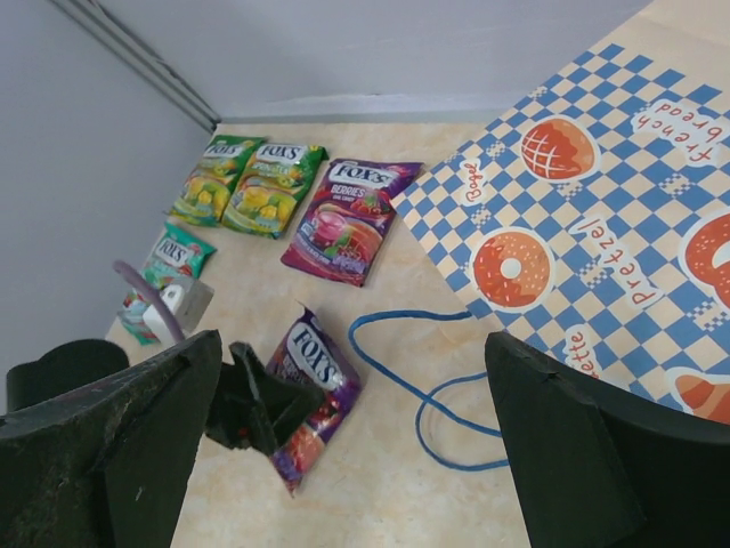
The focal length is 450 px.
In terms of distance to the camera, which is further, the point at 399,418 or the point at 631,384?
the point at 399,418

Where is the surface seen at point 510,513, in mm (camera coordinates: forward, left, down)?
(348, -115, 185)

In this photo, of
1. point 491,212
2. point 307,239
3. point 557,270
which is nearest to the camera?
point 557,270

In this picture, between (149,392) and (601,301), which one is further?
(601,301)

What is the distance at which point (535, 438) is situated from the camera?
0.357 feet

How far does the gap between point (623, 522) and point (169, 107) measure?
2.921 ft

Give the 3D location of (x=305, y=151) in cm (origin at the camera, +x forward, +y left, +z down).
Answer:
(60.9, 8.1, -17.2)

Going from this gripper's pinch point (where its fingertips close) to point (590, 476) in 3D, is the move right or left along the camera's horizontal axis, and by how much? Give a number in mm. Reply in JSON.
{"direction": "right", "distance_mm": 46}

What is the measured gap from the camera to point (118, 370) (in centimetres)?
29.8

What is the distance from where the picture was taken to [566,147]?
0.879 feet

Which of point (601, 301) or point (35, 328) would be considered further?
point (35, 328)

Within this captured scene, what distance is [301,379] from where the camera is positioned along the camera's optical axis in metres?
0.460

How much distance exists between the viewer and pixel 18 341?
26.83 inches

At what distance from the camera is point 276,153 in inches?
24.95

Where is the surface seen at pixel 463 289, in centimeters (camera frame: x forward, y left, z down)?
(27.1, -6.0, 0.7)

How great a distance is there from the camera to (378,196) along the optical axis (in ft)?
1.670

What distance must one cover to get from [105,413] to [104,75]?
0.803 m

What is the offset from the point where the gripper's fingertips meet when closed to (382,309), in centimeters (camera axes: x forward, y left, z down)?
(33.1, -2.3, 1.4)

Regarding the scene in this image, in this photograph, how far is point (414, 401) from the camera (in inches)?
16.66

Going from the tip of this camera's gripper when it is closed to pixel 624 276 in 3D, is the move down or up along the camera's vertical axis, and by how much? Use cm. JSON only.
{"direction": "up", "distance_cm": 2.1}

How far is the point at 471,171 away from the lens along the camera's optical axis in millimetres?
296

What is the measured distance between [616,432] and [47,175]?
815mm

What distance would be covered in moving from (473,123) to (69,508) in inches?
20.68

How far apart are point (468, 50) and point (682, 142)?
11.91 inches

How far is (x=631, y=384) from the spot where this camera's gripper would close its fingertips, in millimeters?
149

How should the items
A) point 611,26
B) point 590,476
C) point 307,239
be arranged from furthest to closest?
point 307,239, point 611,26, point 590,476

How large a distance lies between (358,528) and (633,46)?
43.0 cm
